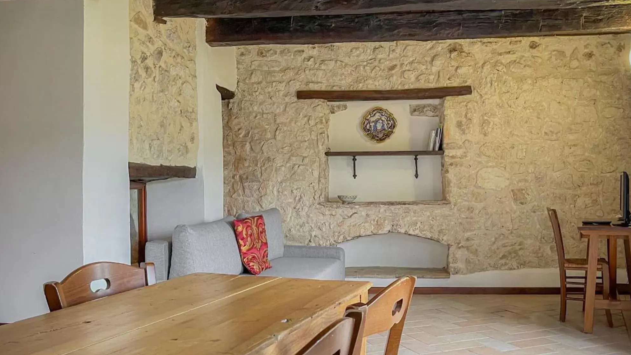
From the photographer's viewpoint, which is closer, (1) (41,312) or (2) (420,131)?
(1) (41,312)

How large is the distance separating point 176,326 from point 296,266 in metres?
3.16

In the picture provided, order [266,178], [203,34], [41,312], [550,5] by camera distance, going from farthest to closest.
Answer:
[266,178], [203,34], [550,5], [41,312]

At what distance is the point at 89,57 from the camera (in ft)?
11.6

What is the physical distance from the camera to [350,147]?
648 centimetres

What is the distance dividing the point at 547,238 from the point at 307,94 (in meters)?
2.89

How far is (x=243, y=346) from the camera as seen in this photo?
1.40m

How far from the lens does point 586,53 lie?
5.86 meters

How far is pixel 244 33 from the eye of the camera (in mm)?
5197

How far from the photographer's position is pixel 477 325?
15.3 feet

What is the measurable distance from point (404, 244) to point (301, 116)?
1.83m

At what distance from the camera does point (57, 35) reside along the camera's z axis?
352 centimetres

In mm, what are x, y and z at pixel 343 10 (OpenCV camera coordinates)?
(204, -1223, 4282)

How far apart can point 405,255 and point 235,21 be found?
3120 mm

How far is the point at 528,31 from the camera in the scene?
4.91 metres

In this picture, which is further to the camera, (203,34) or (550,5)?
(203,34)

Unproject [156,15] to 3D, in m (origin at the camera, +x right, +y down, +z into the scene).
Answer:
(-1.21, -1.23, 4.47)

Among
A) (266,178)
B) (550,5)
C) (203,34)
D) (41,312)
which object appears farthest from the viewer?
(266,178)

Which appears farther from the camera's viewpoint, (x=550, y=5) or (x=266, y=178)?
(x=266, y=178)

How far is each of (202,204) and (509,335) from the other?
9.29 ft

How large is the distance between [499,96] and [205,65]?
9.74ft

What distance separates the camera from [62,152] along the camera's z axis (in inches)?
138

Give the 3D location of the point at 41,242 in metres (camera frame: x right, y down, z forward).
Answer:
(-1.64, 0.39, 3.50)
